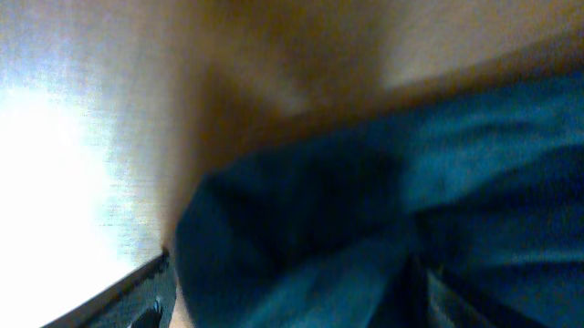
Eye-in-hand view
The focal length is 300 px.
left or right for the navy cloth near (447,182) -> Right.
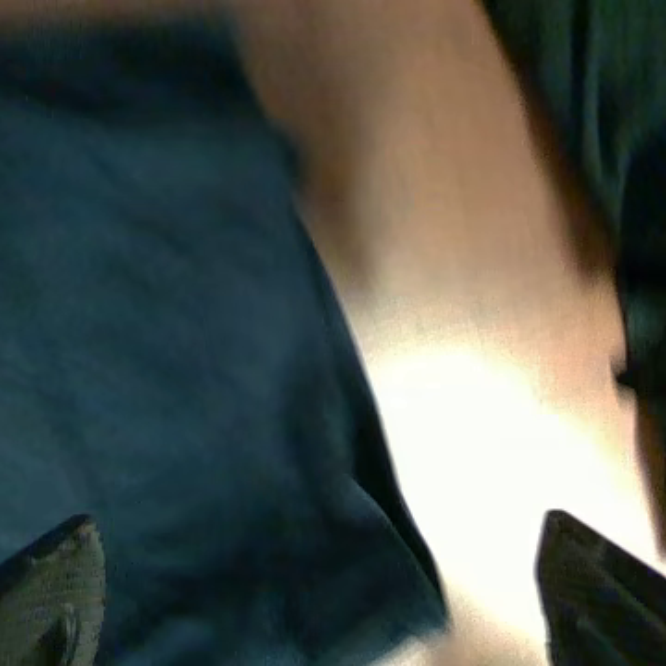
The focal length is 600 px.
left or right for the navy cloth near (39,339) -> Left.
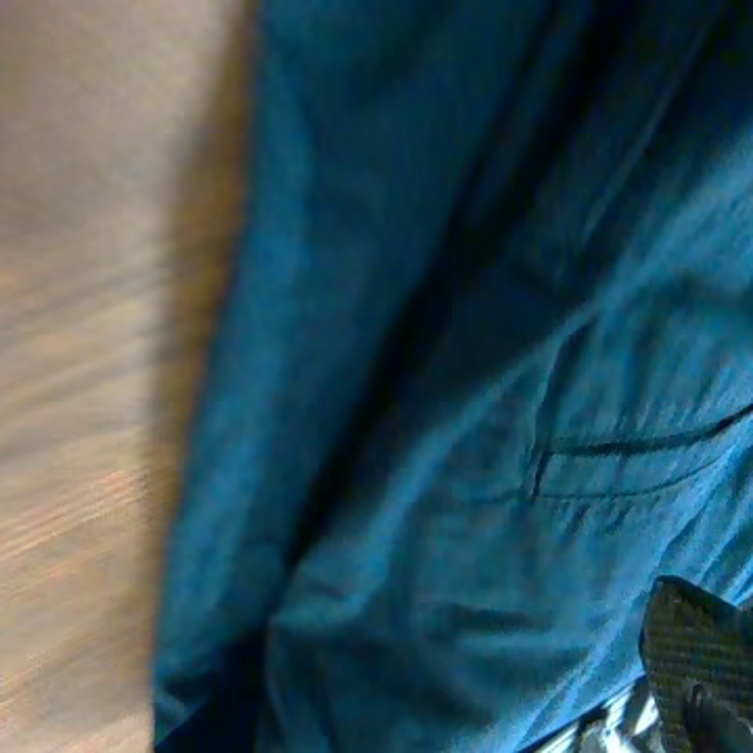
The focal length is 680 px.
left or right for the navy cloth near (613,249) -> Right.
